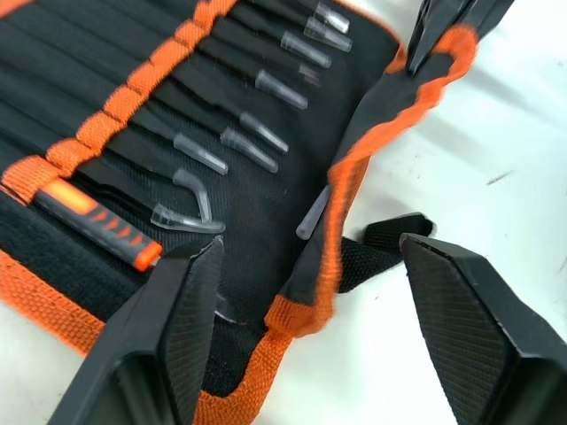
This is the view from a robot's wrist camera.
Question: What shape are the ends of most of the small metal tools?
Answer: Most of them are small cylinders.

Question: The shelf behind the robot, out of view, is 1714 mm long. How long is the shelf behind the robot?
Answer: 1714 mm

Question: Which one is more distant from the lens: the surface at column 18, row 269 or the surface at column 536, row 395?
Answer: surface at column 18, row 269

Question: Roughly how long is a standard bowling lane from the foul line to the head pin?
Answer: About 18 metres (60 feet)

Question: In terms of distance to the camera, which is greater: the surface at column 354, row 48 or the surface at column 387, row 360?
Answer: surface at column 354, row 48

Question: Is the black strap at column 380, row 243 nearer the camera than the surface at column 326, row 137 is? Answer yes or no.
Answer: yes

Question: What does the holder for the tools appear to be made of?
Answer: It appears to be made of fabric.

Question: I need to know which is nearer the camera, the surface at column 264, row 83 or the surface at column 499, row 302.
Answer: surface at column 499, row 302

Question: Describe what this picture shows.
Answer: A black fabric tool holder with orange trim lies on a white surface, holding a row of small metal-tipped tools, with dark gripper fingers at the bottom of the view.

